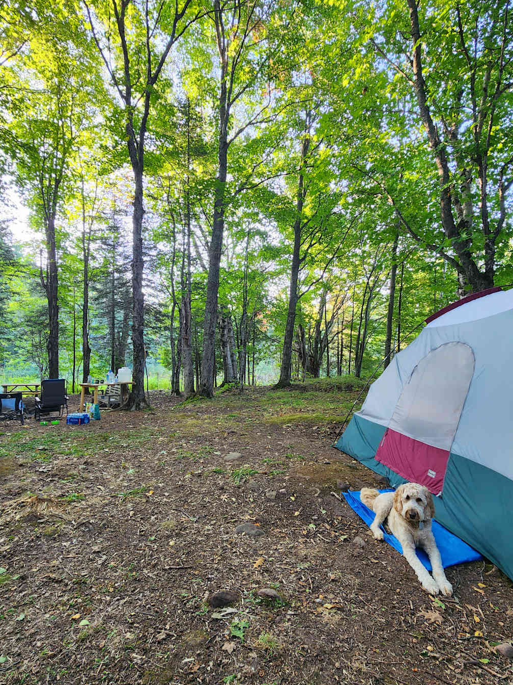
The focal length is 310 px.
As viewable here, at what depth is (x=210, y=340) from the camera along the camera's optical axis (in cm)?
1099

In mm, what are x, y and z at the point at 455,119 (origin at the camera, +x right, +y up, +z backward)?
(4651, 5161, -7153)

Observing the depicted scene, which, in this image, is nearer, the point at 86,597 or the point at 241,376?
the point at 86,597

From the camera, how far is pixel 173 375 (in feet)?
61.7

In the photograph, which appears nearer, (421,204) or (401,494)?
(401,494)

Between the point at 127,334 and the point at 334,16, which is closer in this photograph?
the point at 334,16

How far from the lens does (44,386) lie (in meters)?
8.50

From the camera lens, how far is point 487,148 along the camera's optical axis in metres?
5.81

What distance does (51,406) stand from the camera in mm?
8660

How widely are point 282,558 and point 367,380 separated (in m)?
11.4

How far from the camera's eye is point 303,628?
223cm

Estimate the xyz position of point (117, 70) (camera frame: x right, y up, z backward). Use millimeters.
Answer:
(-4109, 8087, -9520)

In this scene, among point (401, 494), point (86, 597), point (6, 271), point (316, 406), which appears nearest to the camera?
point (86, 597)

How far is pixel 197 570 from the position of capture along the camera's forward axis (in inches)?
110

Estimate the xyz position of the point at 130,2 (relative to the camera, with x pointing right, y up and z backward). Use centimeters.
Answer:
(-355, 960, -906)

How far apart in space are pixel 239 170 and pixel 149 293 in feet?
38.1

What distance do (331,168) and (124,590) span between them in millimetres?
10605

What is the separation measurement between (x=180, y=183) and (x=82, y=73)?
571cm

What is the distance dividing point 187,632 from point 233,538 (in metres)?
1.07

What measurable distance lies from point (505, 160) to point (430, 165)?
151 centimetres

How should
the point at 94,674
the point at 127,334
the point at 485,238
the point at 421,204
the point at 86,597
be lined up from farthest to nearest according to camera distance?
the point at 127,334, the point at 421,204, the point at 485,238, the point at 86,597, the point at 94,674

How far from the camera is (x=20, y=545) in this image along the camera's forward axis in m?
3.08

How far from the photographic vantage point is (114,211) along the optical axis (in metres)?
19.0
